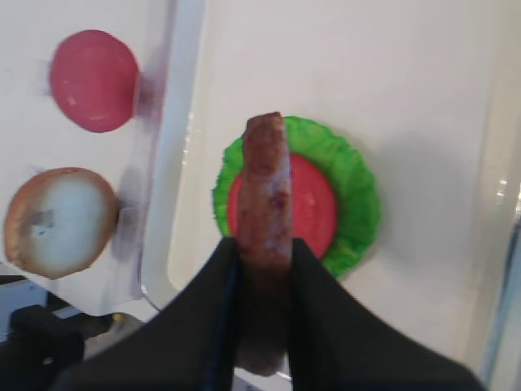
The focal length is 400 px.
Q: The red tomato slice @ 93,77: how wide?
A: 6.9 cm.
